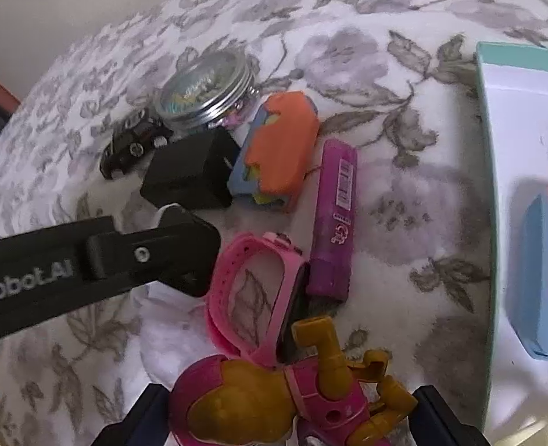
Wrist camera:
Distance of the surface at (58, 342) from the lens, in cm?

21.5 centimeters from the camera.

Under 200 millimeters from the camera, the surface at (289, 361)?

yes

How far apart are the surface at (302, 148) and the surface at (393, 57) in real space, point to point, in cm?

I'd say 9.8 centimeters.

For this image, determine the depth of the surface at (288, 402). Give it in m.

The depth is 0.096 meters.

